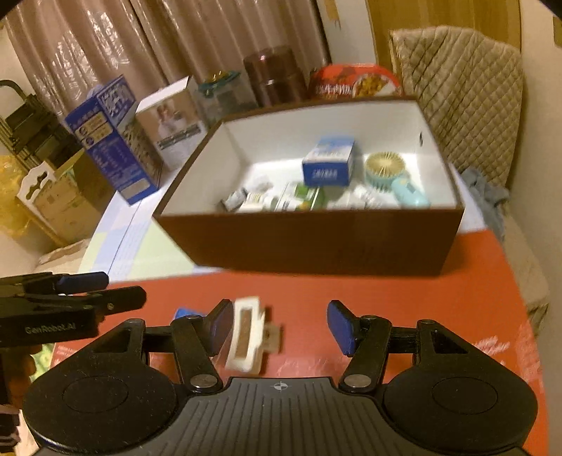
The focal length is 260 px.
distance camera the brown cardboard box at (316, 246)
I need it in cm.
27 cm, roughly.

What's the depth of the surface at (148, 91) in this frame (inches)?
Estimated at 49 in.

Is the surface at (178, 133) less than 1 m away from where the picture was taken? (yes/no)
Yes

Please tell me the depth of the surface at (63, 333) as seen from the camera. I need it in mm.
Depth: 115 mm.

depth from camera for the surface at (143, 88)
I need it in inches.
It's about 48 in away.

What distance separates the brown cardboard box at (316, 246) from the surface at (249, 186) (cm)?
It's about 21 cm.

